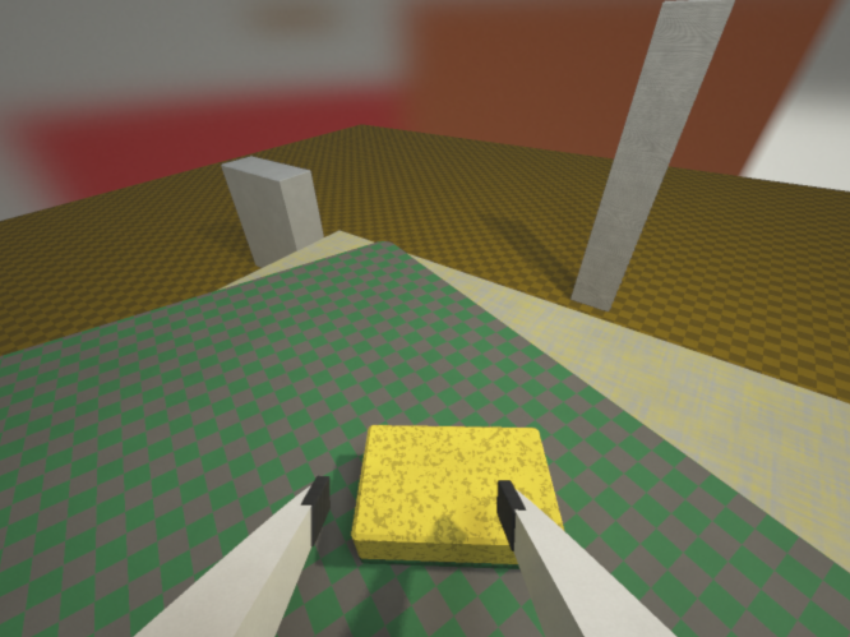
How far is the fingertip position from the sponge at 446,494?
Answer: 3.4 cm
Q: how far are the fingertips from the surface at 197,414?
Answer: 18.8 cm
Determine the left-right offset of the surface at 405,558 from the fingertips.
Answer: Left 0.4 cm
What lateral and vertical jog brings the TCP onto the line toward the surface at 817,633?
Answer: Right 17.3 cm; down 6.5 cm
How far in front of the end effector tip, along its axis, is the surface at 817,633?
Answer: 0.6 cm
